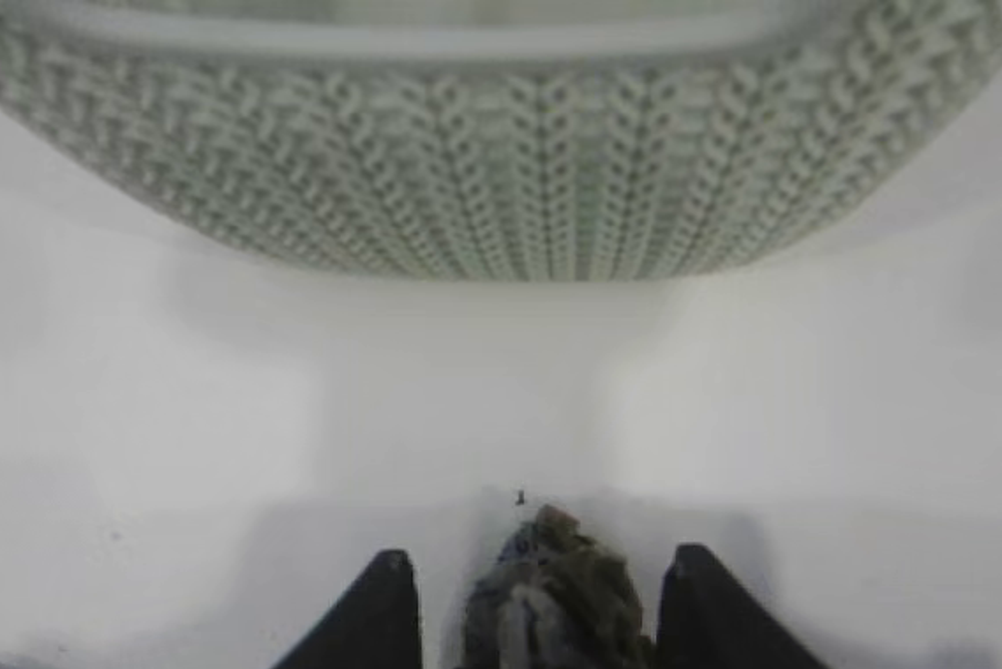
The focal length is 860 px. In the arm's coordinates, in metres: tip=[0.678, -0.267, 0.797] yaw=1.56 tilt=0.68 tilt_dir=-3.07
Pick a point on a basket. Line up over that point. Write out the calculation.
Basket: pixel (445, 140)
Spot straight below the gripper: (532, 571)
Offset right in the image ≈ -0.007 m
Offset up in the image ≈ 0.045 m
Image right, in the arm's axes = (cos(yaw), sin(yaw)) = (cos(1.56), sin(1.56)) = (0.011, 1.000)
Image up, in the arm's axes = (-sin(yaw), cos(yaw)) = (-1.000, 0.011)
Move = offset right * image right + offset up * image up = -0.007 * (0.011, 1.000) + 0.045 * (-1.000, 0.011) = (-0.045, -0.007) m
Goal = tip + move = (0.678, -0.267) + (-0.045, -0.007) = (0.633, -0.274) m
Length of the move = sqrt((-0.045)^2 + (-0.007)^2) = 0.046 m
Lined up already (within 0.02 m)? 0.046 >= 0.02, so no
